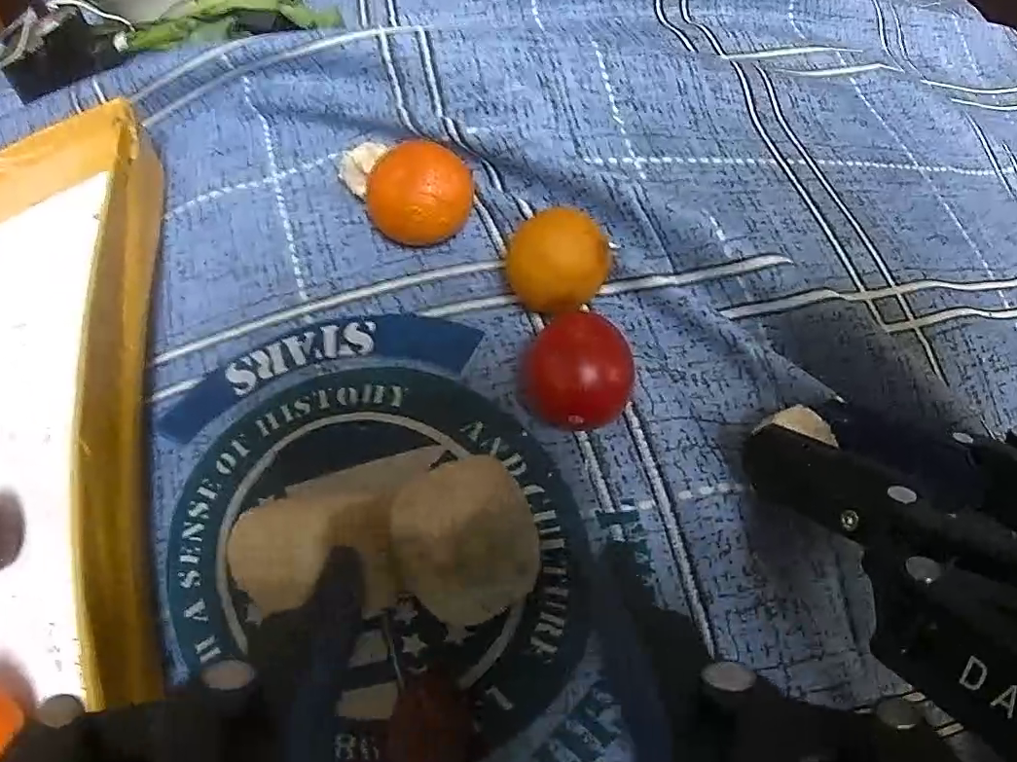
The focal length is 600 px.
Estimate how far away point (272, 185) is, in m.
0.214
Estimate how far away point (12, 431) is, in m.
0.172
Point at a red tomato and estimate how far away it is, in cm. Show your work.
Location: (575, 365)
Opposite edges: (578, 310), (578, 429)
Size in the image = 429 − 310 = 119 px
Real size ≈ 3.1 cm
Distance from the camera = focal length × real size ÷ size in the image = 600 × 3.1 ÷ 119 = 15.6 cm
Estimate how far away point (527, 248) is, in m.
0.163
